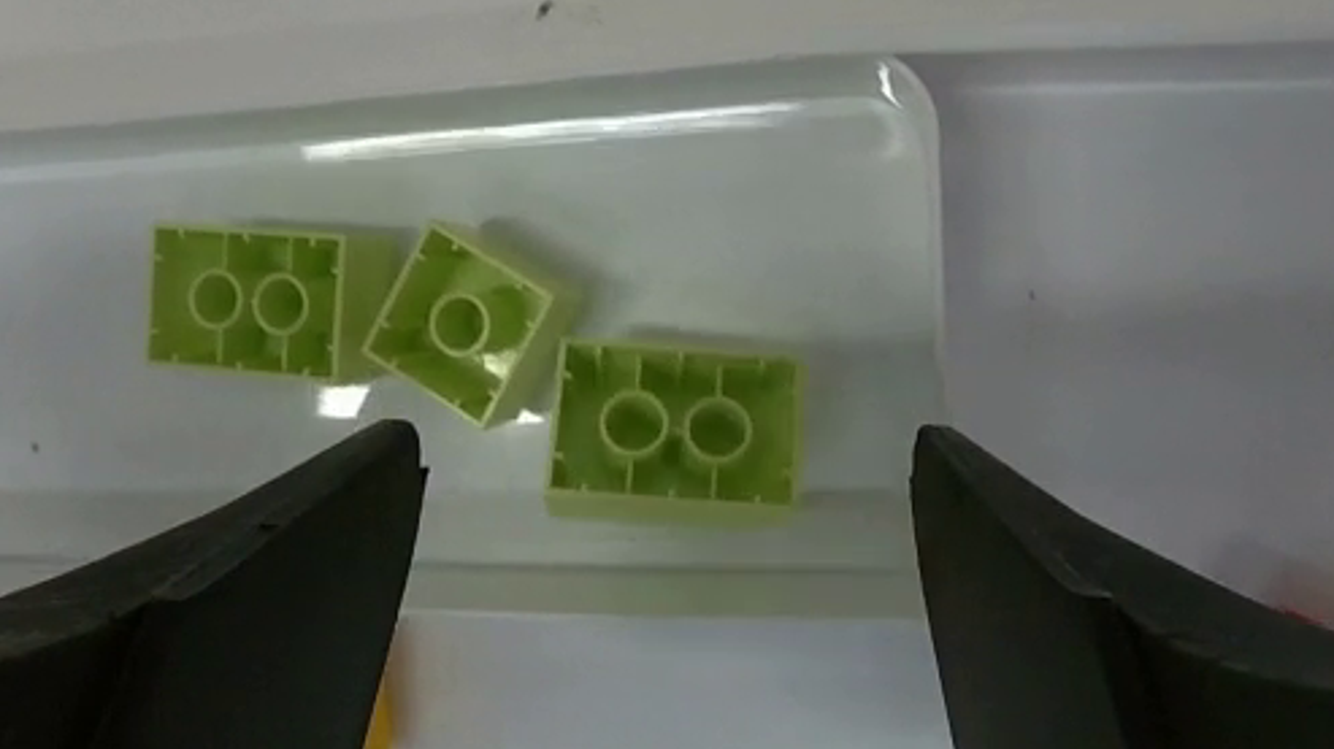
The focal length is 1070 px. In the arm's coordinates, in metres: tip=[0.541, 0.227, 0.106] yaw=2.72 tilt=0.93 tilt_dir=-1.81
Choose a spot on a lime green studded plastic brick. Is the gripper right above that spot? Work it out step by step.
Lime green studded plastic brick: pixel (664, 431)
Going straight down, the gripper lands at: (742, 423)
Error right in the picture ~ -0.016 m
Error up in the picture ~ -0.002 m
Picture right, in the arm's axes = (cos(yaw), sin(yaw)) = (cos(2.72), sin(2.72)) = (-0.912, 0.409)
Picture up, in the arm's axes = (-sin(yaw), cos(yaw)) = (-0.409, -0.912)
Move = error right * picture right + error up * picture up = -0.016 * (-0.912, 0.409) + (-0.002) * (-0.409, -0.912) = (0.015, -0.005) m
Goal = tip + move = (0.541, 0.227) + (0.015, -0.005) = (0.556, 0.222) m
Length of the move = sqrt(0.015**2 + (-0.005)**2) = 0.016 m
Lined up (within 0.02 m)? 0.016 < 0.02, so yes
